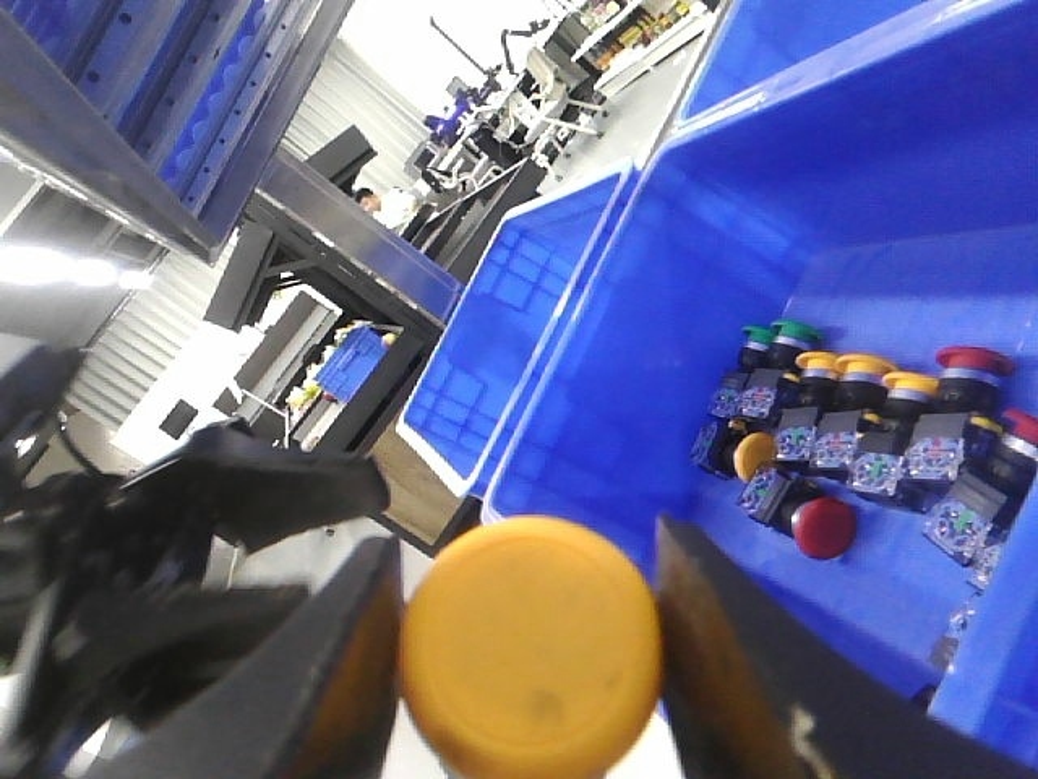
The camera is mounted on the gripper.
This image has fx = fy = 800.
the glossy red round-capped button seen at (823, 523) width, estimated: 3.7 centimetres.
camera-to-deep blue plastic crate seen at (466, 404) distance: 106.1 centimetres.
